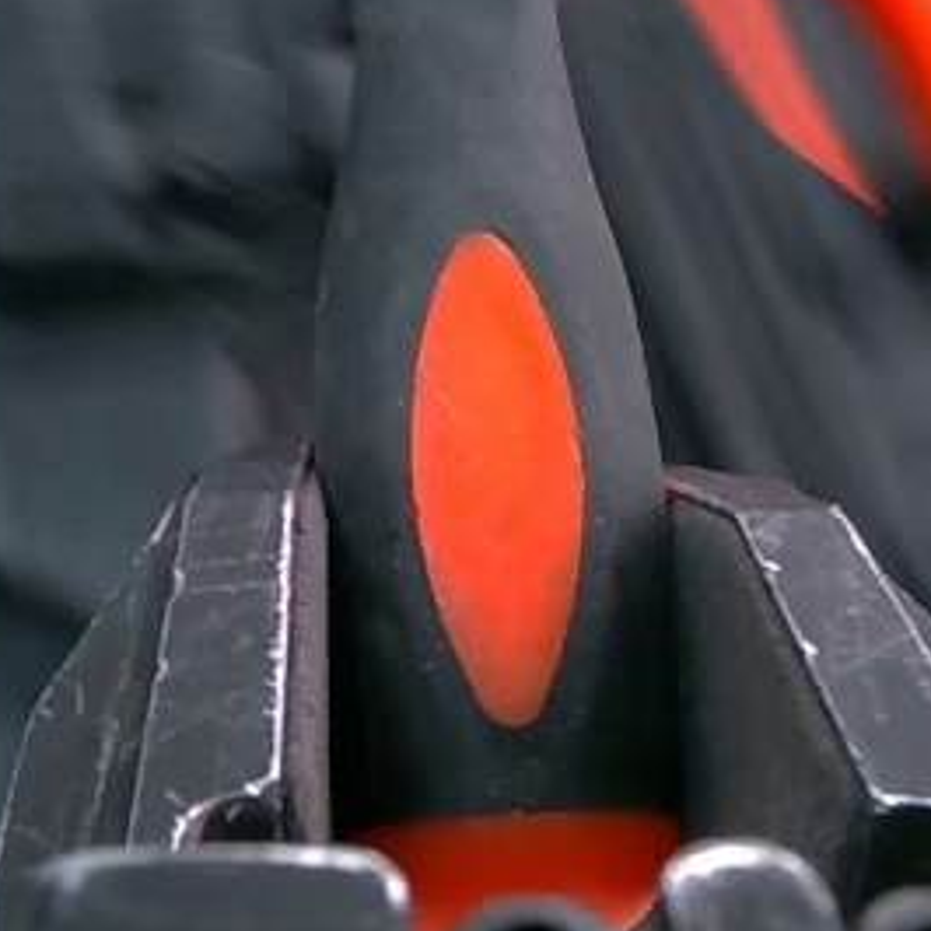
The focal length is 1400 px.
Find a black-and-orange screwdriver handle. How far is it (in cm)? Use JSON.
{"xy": [488, 463], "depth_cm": 8.7}
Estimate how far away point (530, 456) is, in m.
0.087
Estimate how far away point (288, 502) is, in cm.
7.9
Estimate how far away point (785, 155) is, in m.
0.199
